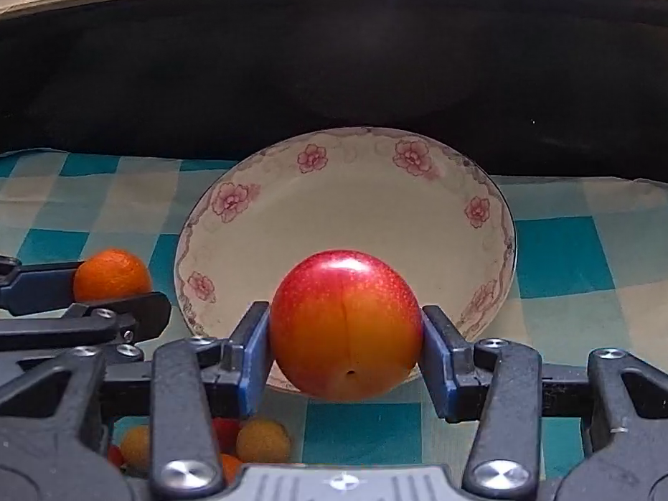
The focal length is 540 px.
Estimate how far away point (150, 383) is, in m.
0.086
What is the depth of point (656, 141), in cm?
30.2
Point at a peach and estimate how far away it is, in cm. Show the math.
Pixel: (344, 314)
Endpoints: (270, 325), (422, 325)
Size in the image = 422 - 270 = 152 px
Physical size ≈ 3.6 cm
Distance = focal length × physical size / size in the image = 540 × 3.6 / 152 = 12.8 cm
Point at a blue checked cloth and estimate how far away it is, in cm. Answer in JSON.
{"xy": [643, 268], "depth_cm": 27.1}
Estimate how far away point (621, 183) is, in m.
0.321
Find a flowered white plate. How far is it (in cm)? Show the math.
Pixel: (400, 197)
Endpoints: (181, 231), (514, 234)
Size in the image = √((514 - 181)² + (234 - 231)²) = 333 px
Physical size ≈ 18.4 cm
Distance = focal length × physical size / size in the image = 540 × 18.4 / 333 = 29.8 cm
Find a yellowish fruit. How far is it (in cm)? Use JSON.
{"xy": [264, 440], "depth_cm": 21.9}
